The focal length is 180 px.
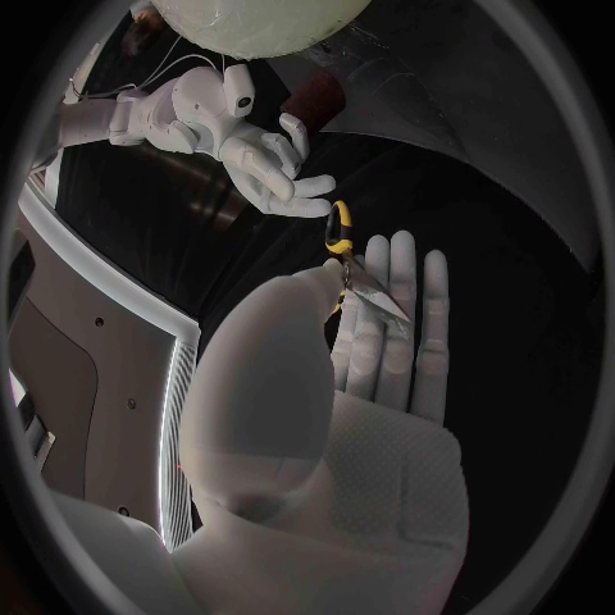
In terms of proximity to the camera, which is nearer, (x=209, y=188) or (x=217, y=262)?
(x=209, y=188)

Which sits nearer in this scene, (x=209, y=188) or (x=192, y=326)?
(x=209, y=188)

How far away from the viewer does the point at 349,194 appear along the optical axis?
2.187 feet

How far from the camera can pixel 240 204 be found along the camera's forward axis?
3.408 ft

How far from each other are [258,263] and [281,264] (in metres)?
0.258

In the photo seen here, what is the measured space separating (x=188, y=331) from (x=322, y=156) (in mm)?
1554

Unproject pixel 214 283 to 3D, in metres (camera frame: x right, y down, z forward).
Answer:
(-0.803, -0.166, 1.343)

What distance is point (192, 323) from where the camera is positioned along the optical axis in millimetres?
1439

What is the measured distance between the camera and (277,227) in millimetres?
1004

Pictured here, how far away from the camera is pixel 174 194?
843 mm

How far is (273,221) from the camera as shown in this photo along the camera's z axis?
3.480 feet

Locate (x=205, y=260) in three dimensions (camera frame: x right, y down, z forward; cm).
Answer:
(-80.8, -29.7, 119.9)

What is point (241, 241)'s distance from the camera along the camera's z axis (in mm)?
1195

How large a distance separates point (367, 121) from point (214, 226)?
114.4 centimetres

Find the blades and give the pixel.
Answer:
(373,290)

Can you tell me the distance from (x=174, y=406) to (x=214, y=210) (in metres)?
1.193

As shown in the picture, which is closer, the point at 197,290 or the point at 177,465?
the point at 177,465

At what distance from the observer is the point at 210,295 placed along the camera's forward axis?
54.36 inches
